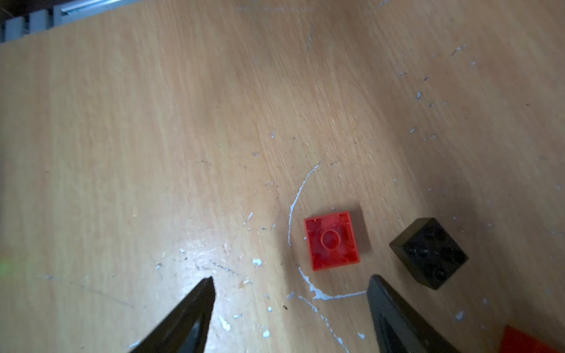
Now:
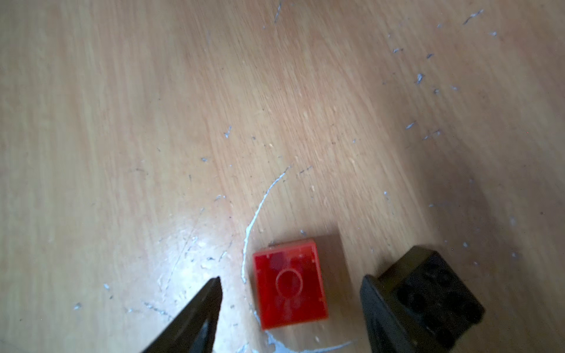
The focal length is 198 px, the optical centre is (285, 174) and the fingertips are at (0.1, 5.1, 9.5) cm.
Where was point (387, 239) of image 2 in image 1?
[397, 214]
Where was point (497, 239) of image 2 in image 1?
[477, 214]
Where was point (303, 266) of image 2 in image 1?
[340, 227]
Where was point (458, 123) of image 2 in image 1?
[448, 129]
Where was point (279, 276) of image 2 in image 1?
[323, 234]
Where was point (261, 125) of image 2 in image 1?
[299, 128]
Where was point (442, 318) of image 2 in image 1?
[438, 262]
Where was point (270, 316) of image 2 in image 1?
[317, 262]
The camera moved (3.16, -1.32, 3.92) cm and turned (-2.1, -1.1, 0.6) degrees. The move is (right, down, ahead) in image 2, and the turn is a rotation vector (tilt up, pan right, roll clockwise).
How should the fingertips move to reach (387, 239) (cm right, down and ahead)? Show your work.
Match in image 1: (397, 214)
Lens distortion: small
Without the rotation = (397, 214) rotated by (2.1, 1.1, -0.6) degrees = (402, 206)
Shift in y = 206 − 239 = -33 px
Pixels from centre = 206 − 174 = 32 px
Depth = (focal length × move down − pixels from centre × move ahead) / shift = (198 × (-1.32) − 32 × 3.92) / (-33) = (-261.36 − 125.44) / (-33) = -386.8 / (-33) = 11.7 cm
Right of the camera ≈ 6.0 cm
Down from the camera ≈ 3.6 cm
From the fingertips = (right, down, depth) − fingertips = (6.0, 3.6, 11.7) − (0.1, 5.1, 9.5) = (5.9, -1.5, 2.2) cm
Would closing now pinch that exact spot? no
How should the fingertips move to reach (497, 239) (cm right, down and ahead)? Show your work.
Match in image 1: (477, 214)
Lens distortion: small
Without the rotation = (477, 214) rotated by (2.1, 1.1, -0.6) degrees = (484, 205)
Shift in y = 205 − 239 = -34 px
Pixels from centre = 205 − 174 = 31 px
Depth = (focal length × move down − pixels from centre × move ahead) / shift = (198 × (-1.32) − 31 × 3.92) / (-34) = (-261.36 − 121.52) / (-34) = -382.88 / (-34) = 11.3 cm
Right of the camera ≈ 12.1 cm
Down from the camera ≈ 3.5 cm
From the fingertips = (right, down, depth) − fingertips = (12.1, 3.5, 11.3) − (0.1, 5.1, 9.5) = (12.0, -1.6, 1.8) cm
Would closing now pinch that exact spot? no
